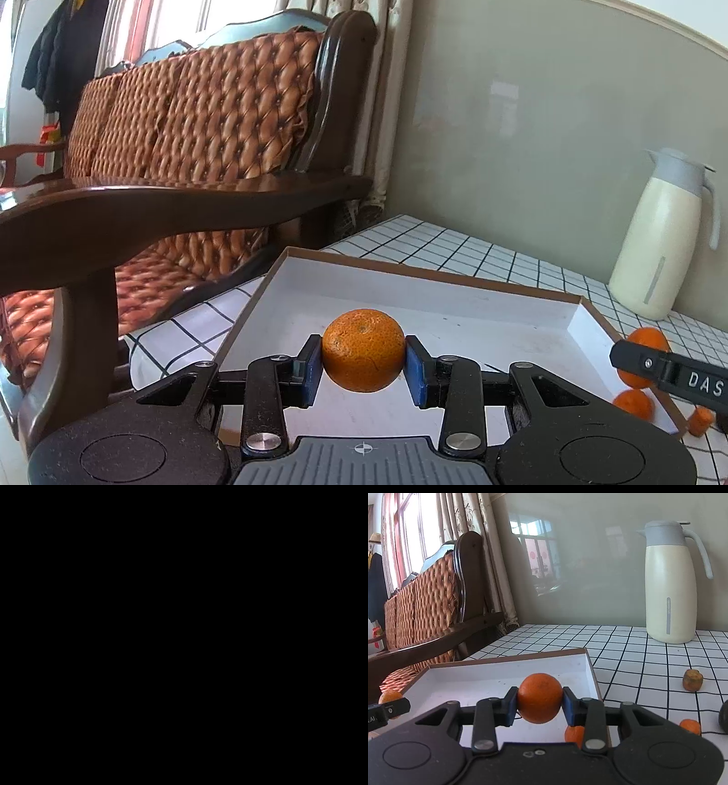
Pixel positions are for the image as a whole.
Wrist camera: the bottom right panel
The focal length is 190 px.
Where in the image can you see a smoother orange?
(539,697)

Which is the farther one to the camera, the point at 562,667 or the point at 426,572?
the point at 426,572

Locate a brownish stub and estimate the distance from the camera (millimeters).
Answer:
(692, 680), 207 millimeters

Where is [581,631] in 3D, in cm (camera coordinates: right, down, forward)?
(9.4, -2.3, 53.0)

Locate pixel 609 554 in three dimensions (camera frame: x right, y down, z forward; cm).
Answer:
(17.8, -24.4, 48.4)

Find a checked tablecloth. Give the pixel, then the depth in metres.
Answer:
[646, 657], 0.332 metres

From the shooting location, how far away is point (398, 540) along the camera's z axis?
129.4cm

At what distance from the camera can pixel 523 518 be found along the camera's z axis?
1.874 feet

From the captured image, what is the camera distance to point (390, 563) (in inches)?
49.01

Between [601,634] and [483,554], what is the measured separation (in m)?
0.52

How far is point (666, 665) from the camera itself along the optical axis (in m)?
0.29

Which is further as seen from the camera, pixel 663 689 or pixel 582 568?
pixel 582 568

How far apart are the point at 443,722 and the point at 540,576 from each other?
619 mm

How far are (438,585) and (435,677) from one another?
0.47m

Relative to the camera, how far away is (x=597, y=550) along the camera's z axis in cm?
49.9

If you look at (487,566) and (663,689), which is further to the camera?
(487,566)

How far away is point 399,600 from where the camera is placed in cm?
100.3

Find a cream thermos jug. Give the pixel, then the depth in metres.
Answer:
[671, 583], 0.315 metres

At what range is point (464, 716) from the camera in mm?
81

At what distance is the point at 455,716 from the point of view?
0.07m

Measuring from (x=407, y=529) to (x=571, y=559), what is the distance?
1821 millimetres
